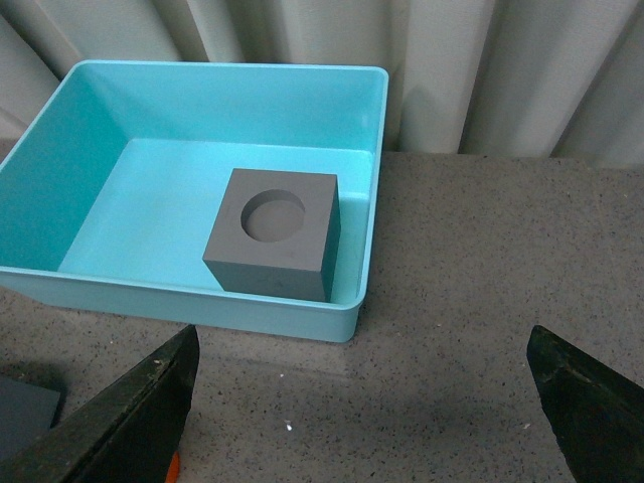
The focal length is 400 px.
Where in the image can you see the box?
(202, 313)

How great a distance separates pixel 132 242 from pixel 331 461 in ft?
0.920

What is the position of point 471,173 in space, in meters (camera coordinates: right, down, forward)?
(0.157, -0.077, 0.421)

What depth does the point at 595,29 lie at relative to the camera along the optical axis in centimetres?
31.8

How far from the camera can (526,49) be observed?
364mm

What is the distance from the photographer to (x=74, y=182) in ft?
1.336

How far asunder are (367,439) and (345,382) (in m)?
0.044

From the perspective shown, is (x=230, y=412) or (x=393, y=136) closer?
(x=230, y=412)

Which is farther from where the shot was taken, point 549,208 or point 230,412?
point 549,208

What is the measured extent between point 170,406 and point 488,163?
419 mm

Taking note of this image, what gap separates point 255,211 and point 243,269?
54 mm

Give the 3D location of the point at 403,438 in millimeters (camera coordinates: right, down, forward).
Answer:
(60, 142, 295)

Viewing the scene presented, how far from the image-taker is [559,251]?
36.6 cm

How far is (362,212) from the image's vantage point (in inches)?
15.92

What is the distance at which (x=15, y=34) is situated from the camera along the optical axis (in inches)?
15.39

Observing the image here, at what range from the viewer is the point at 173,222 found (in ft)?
1.355

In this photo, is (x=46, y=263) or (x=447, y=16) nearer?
(x=447, y=16)

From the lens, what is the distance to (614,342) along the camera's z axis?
31.9cm
